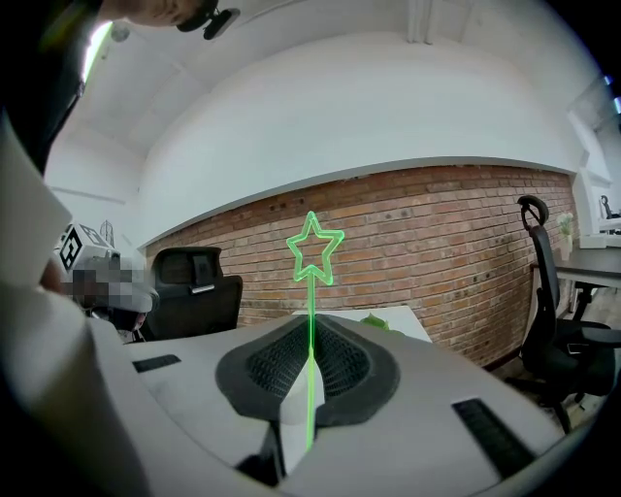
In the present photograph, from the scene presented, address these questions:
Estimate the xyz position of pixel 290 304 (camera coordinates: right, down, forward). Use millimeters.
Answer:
(-132, 360, 833)

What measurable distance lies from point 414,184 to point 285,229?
773 mm

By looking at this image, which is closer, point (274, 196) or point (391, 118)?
point (391, 118)

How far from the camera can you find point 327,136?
0.660 m

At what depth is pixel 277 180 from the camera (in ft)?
2.377

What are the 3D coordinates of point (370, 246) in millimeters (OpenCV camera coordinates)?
(297, 10, 730)

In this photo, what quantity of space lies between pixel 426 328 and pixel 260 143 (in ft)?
4.733

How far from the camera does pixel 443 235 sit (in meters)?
0.623

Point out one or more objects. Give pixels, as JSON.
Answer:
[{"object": "star stick", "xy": [310, 292]}]

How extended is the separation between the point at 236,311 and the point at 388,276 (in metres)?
0.823

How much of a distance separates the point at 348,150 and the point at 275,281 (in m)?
0.828

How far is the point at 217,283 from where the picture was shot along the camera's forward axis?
1.828 feet

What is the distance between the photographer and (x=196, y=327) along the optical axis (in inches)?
18.77

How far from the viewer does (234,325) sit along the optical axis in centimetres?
68.4

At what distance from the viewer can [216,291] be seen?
0.564 m

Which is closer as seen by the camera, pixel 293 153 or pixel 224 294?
pixel 224 294

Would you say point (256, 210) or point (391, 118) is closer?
point (391, 118)

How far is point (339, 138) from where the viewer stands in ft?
2.117
